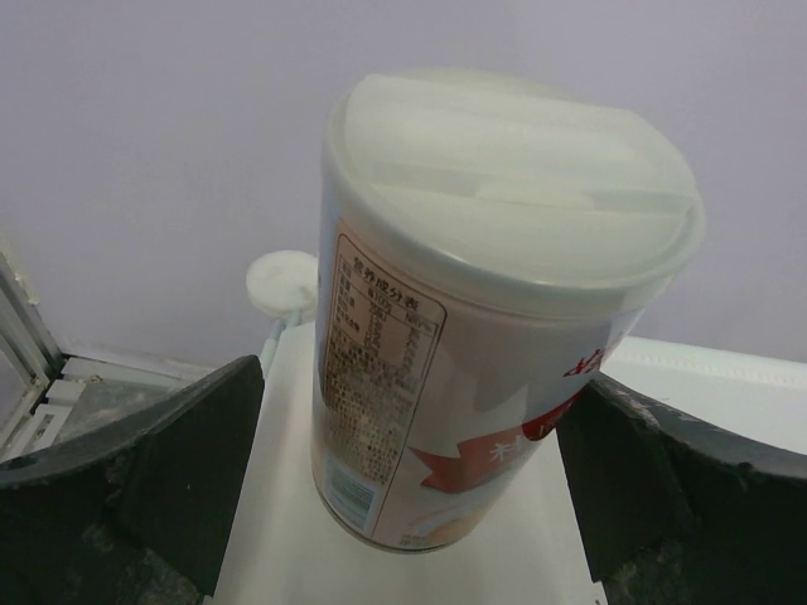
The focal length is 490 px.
Is the gripper located left or right of the tall can near (508, 217) in the camera view?
=> left
Does the distance from the fingertips to the ribbed white plastic lid near (520, 195), in a straight line, come to more than 0.051 meters? Answer yes or no.
=> yes
